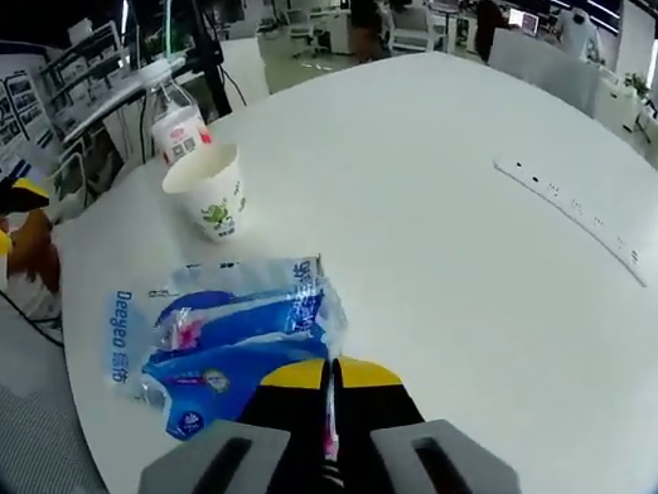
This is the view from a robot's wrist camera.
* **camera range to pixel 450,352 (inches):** 6.6
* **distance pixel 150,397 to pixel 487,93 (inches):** 29.5
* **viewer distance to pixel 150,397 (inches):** 5.9
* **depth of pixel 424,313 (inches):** 7.4
